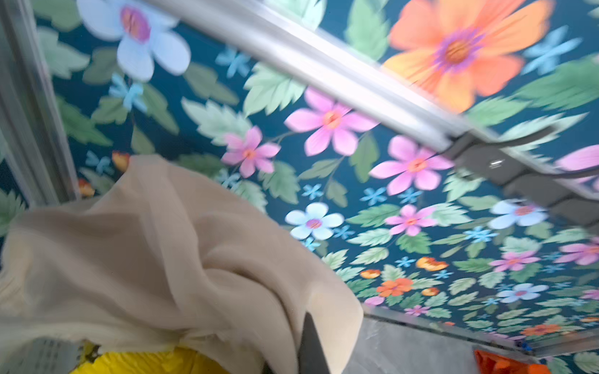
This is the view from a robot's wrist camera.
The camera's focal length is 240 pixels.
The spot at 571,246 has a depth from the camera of 408 mm.
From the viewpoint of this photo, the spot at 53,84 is 239 mm away.
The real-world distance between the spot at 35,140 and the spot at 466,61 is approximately 450 mm.
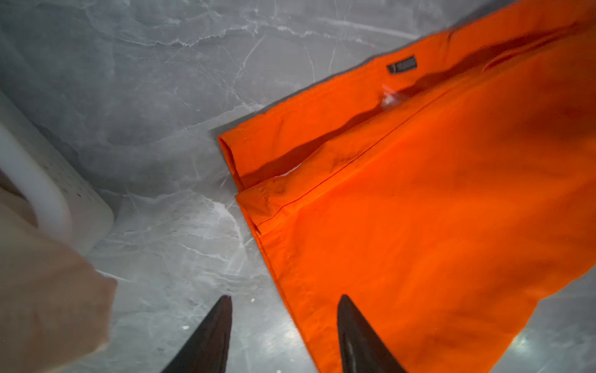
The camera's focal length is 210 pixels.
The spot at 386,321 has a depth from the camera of 226 mm.
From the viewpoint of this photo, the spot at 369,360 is 61 mm away.
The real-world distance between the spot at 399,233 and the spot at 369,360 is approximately 192 mm.
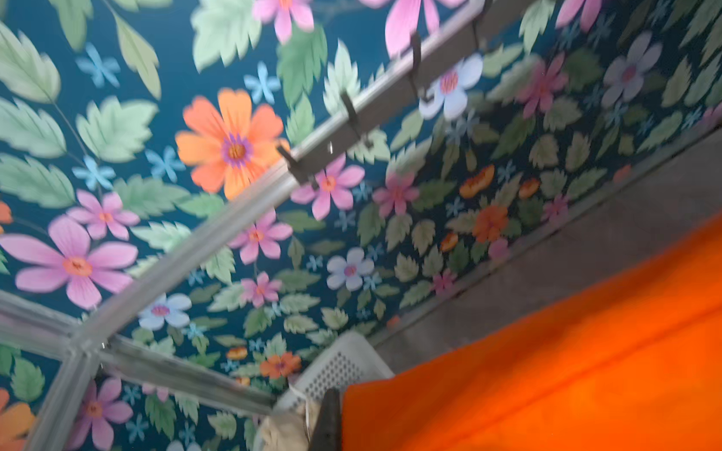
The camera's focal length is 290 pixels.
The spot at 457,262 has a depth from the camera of 579 mm.
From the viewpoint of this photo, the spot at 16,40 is 220 mm away.
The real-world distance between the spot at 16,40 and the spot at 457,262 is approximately 622 mm.
